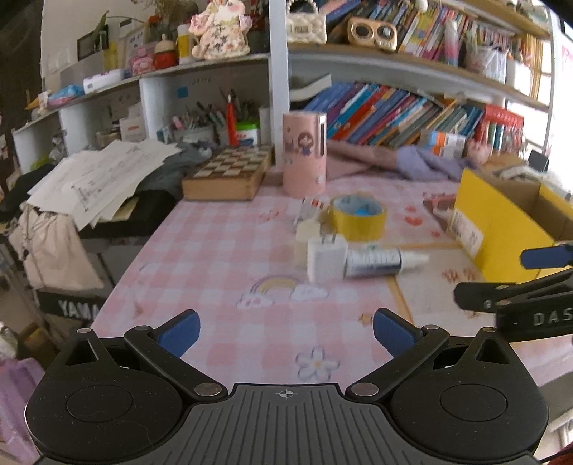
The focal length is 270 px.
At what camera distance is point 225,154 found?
0.645m

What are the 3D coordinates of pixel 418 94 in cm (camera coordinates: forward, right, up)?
(63.2, 38.6, 45.2)

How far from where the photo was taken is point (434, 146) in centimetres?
65.5

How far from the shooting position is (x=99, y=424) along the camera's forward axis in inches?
1.52

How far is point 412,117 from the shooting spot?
67.2 centimetres

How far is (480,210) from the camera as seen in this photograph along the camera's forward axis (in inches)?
12.77

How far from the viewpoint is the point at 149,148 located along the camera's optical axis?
59.3 cm

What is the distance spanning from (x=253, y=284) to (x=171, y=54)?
2.321ft

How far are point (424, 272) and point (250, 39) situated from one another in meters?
0.694

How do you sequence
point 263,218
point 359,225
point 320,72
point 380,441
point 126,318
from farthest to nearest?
point 320,72, point 263,218, point 359,225, point 126,318, point 380,441

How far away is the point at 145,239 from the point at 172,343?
455 millimetres

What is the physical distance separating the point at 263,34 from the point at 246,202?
499 mm

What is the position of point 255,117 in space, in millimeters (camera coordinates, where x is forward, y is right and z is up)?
(817, -108, 432)

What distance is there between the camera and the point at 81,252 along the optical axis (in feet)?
1.574

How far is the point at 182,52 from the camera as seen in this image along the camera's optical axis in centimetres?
55.7

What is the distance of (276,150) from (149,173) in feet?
1.087

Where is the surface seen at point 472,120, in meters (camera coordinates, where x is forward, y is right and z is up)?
(0.653, 0.611, 0.420)

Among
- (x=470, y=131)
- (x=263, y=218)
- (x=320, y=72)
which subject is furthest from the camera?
(x=320, y=72)

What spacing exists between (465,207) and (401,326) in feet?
1.195

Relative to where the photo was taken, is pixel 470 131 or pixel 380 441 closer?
pixel 380 441

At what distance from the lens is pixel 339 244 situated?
0.306 metres

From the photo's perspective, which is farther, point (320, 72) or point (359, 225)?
point (320, 72)

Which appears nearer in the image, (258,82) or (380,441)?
(380,441)
